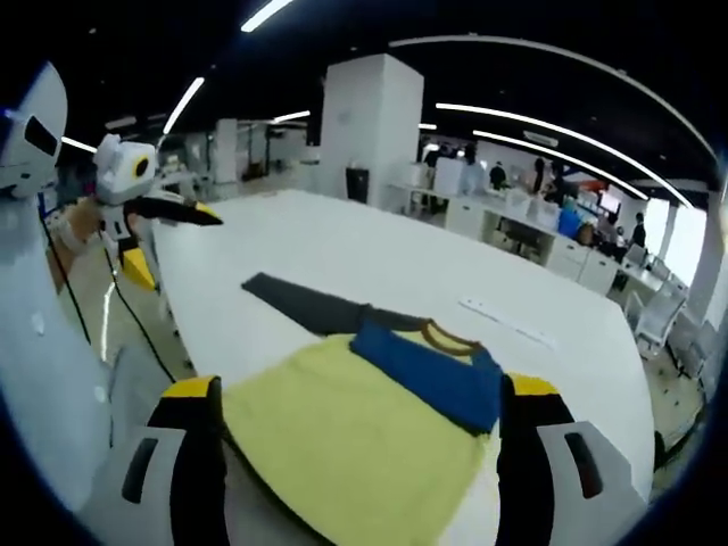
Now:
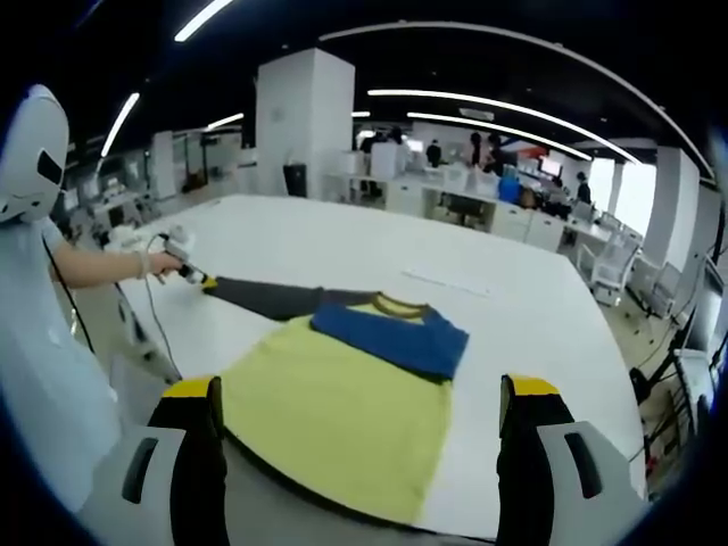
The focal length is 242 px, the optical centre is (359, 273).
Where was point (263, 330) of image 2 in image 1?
[299, 342]
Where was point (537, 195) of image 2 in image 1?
[595, 232]
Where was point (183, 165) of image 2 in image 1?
[246, 154]
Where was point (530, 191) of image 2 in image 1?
[590, 227]
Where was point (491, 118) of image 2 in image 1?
[555, 145]
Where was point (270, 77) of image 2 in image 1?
[338, 79]
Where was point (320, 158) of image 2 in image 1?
[383, 166]
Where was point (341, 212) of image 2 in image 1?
[400, 224]
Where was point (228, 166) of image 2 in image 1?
[290, 161]
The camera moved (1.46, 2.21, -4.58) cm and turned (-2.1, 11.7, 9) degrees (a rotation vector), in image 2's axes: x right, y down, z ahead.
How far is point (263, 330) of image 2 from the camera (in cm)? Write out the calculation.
In image 1: (299, 342)
Lens distortion: too large to triangulate
Depth by eye ≈ 45.9 cm
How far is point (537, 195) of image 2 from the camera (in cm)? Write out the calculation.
In image 1: (595, 232)
Lens distortion: too large to triangulate
Depth by eye ≈ 189.4 cm
